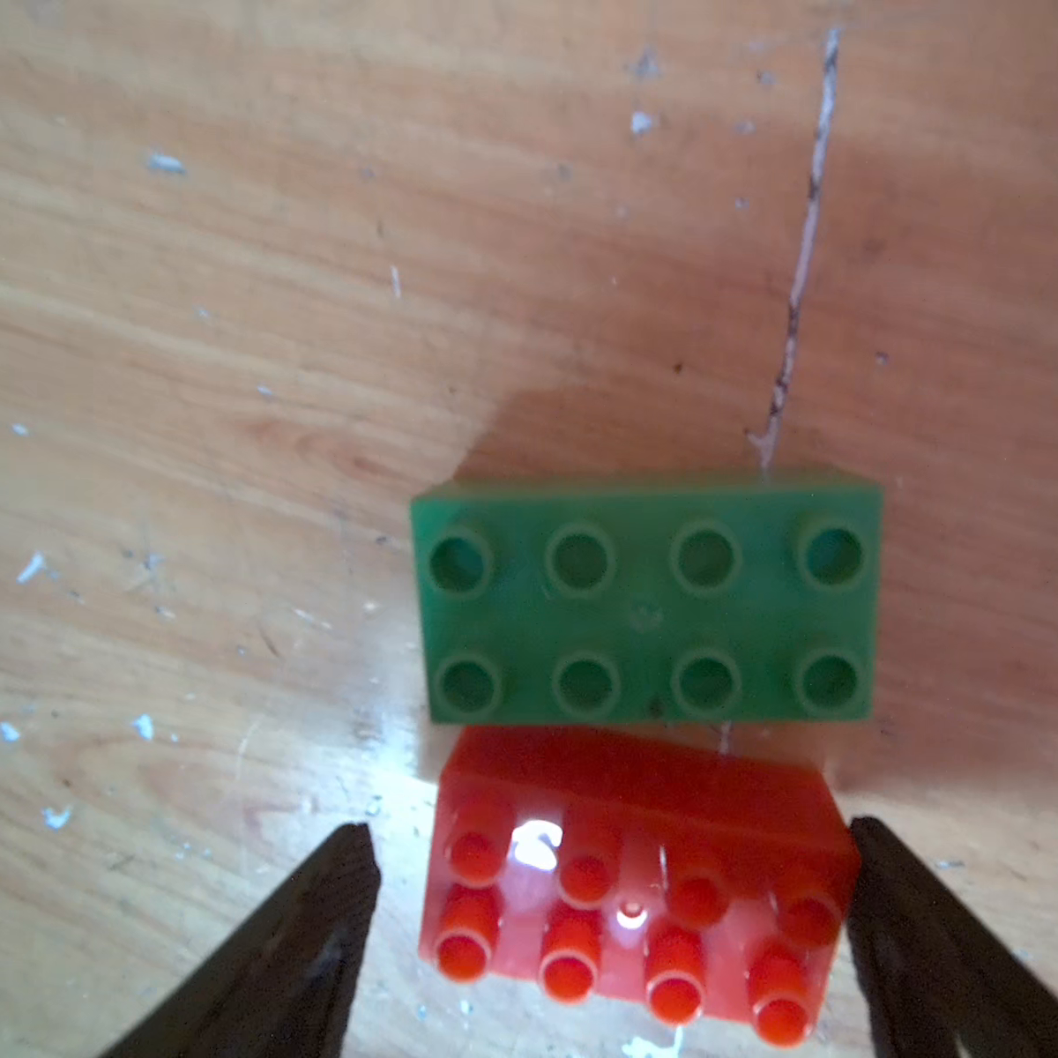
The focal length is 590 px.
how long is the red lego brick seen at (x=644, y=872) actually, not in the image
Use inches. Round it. 2
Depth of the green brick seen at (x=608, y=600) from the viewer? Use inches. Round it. 3
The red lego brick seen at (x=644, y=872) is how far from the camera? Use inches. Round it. 3
